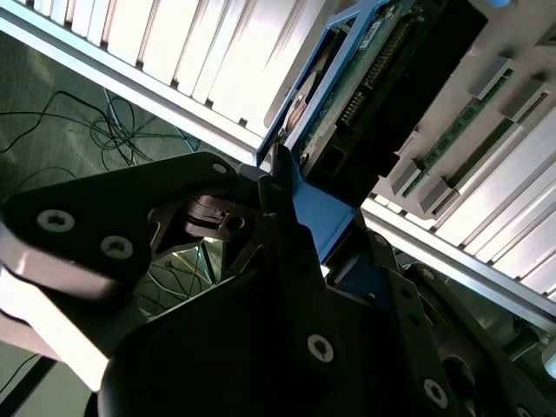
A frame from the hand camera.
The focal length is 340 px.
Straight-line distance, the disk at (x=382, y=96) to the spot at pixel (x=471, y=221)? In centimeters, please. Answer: Just about 31.6 cm.
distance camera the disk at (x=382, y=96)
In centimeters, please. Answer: Roughly 11.4 cm.
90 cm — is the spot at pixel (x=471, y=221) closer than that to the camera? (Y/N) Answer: Y
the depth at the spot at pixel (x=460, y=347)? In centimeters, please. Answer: The camera is 10.1 cm from the spot at pixel (x=460, y=347).
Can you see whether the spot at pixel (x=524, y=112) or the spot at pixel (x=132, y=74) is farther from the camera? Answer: The spot at pixel (x=132, y=74).
